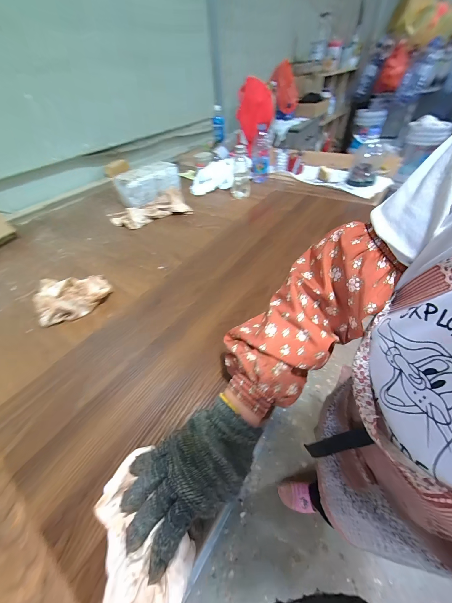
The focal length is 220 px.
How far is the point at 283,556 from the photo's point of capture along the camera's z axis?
81.2 cm

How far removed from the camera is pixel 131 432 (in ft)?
1.007

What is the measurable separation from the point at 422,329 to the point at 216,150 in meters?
1.173

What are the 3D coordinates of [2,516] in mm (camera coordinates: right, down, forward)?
(-265, 255, 266)

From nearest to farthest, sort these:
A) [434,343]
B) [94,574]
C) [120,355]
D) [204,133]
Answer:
[434,343] < [94,574] < [120,355] < [204,133]

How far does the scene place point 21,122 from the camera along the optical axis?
1037mm

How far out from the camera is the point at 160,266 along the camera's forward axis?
0.595 m

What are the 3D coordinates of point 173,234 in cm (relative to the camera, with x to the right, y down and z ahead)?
(-16.4, -20.9, 70.1)

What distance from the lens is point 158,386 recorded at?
35.1cm

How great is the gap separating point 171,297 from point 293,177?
832mm

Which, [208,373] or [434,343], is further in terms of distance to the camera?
[208,373]

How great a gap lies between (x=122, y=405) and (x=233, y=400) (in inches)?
7.23

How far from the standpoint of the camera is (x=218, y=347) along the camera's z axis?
1.281 ft

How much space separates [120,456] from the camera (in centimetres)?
28.8

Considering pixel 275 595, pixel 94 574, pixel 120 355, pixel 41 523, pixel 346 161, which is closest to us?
pixel 94 574

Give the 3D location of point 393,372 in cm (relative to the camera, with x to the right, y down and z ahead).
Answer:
(15.9, 6.7, 21.3)

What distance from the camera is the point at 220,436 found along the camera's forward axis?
0.778 feet

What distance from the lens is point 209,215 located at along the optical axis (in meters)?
0.783

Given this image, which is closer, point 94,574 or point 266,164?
point 94,574

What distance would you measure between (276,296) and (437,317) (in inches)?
6.41

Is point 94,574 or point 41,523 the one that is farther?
point 41,523

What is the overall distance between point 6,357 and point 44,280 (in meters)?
0.212

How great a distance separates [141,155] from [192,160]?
302mm
